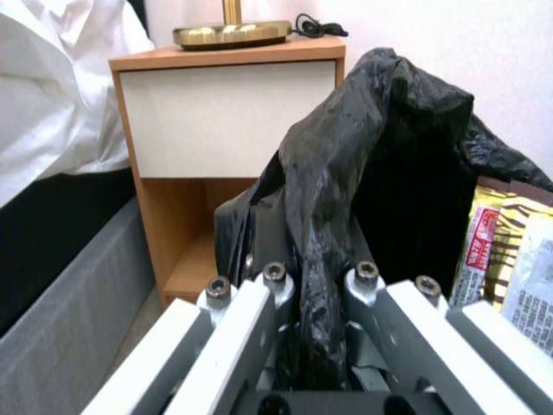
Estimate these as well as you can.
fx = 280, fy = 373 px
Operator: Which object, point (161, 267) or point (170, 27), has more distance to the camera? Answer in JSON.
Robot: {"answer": "point (170, 27)"}
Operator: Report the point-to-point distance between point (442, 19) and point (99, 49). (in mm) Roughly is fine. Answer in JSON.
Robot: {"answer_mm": 782}
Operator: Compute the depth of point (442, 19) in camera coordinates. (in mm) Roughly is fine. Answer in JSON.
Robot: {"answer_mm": 675}
